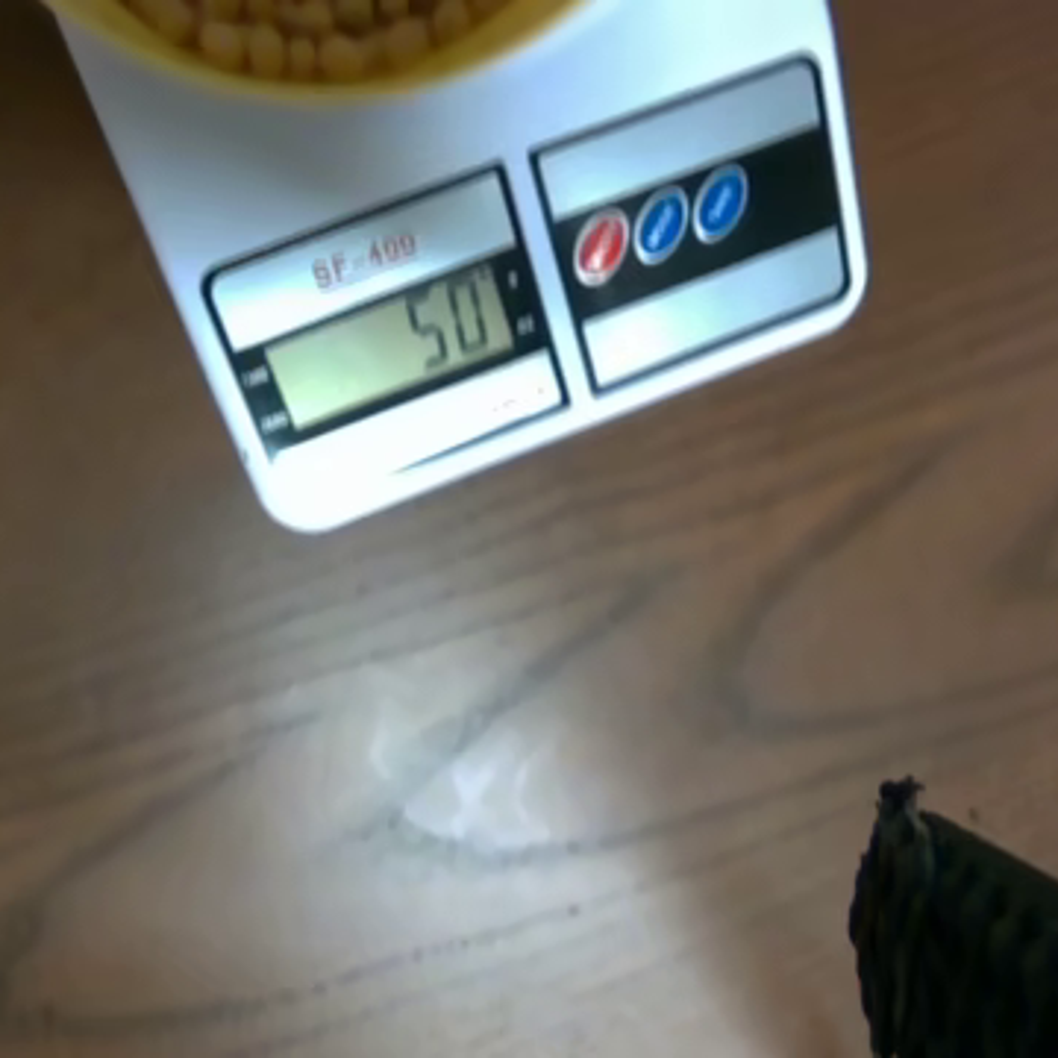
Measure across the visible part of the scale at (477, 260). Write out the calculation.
True span ≈ 15.6 cm
Edges: (169, 280), (862, 245)
Span in the image = √((862 − 169)² + (280 − 245)²) = 694 px
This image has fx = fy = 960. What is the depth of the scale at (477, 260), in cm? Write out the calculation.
Depth = focal length × true span / span in the image = 960 × 15.6 / 694 = 21.6 cm
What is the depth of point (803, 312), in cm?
22.2
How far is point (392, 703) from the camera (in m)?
0.244
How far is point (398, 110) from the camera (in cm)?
19.1
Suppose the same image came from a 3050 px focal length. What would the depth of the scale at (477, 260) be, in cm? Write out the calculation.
Depth = focal length × true span / span in the image = 3050 × 15.6 / 694 = 68.6 cm
